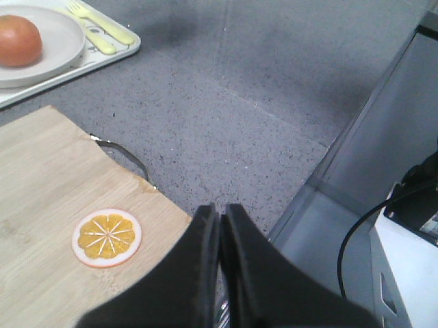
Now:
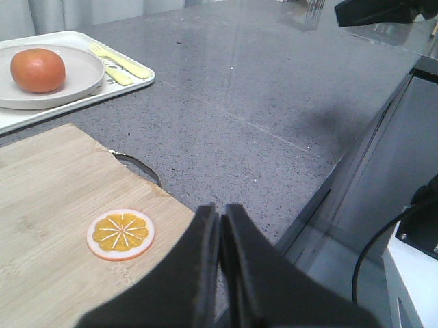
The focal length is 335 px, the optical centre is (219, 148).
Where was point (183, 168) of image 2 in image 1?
[171, 155]
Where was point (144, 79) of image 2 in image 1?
[129, 46]
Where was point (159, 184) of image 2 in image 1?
[146, 177]
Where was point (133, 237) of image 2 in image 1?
[120, 241]
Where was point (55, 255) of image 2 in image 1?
[40, 263]
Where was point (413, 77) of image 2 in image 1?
[416, 35]
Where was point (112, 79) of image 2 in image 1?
[94, 47]
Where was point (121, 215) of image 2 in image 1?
[107, 217]
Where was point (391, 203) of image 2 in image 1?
[382, 160]
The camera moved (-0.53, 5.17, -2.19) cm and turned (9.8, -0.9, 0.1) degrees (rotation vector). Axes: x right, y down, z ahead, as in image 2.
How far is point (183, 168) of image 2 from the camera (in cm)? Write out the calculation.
Same point in image 1: (171, 155)
Lens distortion: small
Corrected for the turn = (171, 155) rotated by (-9.8, 0.9, -0.1) degrees = (176, 213)
Shift in y = 213 - 168 = 45 px
Pixels from centre = 213 - 148 = 65 px
Depth = (focal length * move down - pixels from centre * move ahead) / shift = (335 * 5.17 - 65 * (-2.19)) / 45 = (1731.95 - (-142.35)) / 45 = 1874.3 / 45 = 41.7 cm
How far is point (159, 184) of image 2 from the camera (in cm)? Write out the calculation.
Same point in image 1: (146, 177)
Lens distortion: small
Corrected for the turn = (146, 177) rotated by (-9.8, 0.9, -0.1) degrees = (149, 236)
Shift in y = 236 - 184 = 52 px
Pixels from centre = 236 - 148 = 88 px
Depth = (focal length * move down - pixels from centre * move ahead) / shift = (335 * 5.17 - 88 * (-2.19)) / 52 = (1731.95 - (-192.72)) / 52 = 1924.67 / 52 = 37.0 cm
